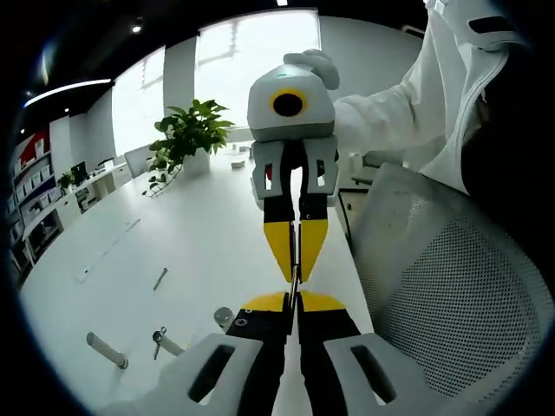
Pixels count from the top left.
distance from the potted plant near <192, 130> to point <380, 211>? Measure in inches.
30.2 inches
Which is at less depth: the potted plant near <192, 130> or point <226, 297>?
point <226, 297>
Estimate the extra distance from the camera to point <210, 269> compared with point <191, 351>. Measure in inches.
9.0 inches
What is the distance between point <191, 351> and point <364, 257>, measured point to point? Measure in inches.
11.7 inches
Report the depth value at point <380, 211>. Measure in inches.
11.1 inches
Can you tell if point <364, 257> is more than 20 inches away from the camera? (Y/N)
N
What is the distance between the camera and point <400, 346>? Measure in inches.
5.9 inches
